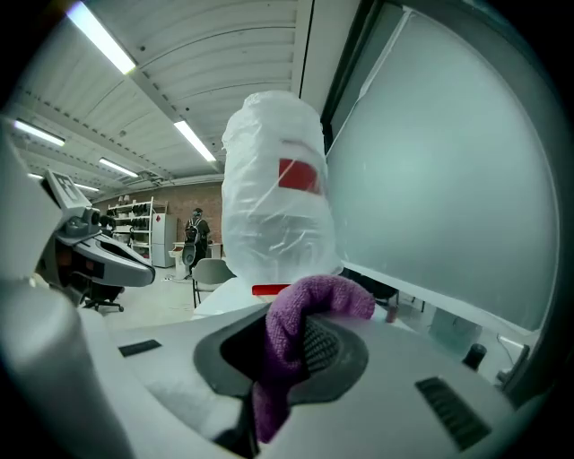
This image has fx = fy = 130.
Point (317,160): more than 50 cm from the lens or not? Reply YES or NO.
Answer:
NO
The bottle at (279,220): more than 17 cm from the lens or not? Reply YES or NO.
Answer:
YES
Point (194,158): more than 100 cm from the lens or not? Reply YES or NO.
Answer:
YES
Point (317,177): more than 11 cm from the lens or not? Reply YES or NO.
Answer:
YES
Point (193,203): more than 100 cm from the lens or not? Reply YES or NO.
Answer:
YES
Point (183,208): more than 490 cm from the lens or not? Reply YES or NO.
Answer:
NO
